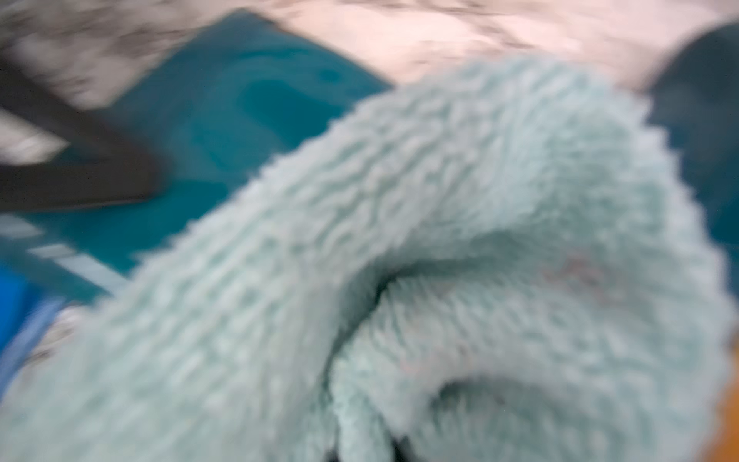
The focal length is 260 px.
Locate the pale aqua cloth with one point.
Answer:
[440,239]

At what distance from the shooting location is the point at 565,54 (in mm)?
210

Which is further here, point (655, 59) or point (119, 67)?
point (655, 59)

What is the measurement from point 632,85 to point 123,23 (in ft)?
1.310

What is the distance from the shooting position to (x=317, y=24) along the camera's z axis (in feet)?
0.667

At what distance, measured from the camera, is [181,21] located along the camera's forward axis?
7.83 inches

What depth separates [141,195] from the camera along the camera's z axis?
76 mm

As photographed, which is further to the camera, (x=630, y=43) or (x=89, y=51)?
(x=630, y=43)

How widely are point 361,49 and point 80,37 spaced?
0.208 meters

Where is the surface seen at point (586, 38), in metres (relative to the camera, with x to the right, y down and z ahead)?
(0.181, -0.149, 0.215)

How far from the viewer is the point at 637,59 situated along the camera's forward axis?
0.212m

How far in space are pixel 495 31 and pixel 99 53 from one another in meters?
0.304

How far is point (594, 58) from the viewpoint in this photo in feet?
0.690

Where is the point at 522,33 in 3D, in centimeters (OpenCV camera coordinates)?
(12.7, -15.1, 21.3)

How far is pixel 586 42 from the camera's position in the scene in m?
0.214

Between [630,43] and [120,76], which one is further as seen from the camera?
[630,43]

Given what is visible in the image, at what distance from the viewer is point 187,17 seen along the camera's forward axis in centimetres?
20.0

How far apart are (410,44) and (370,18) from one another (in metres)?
0.039
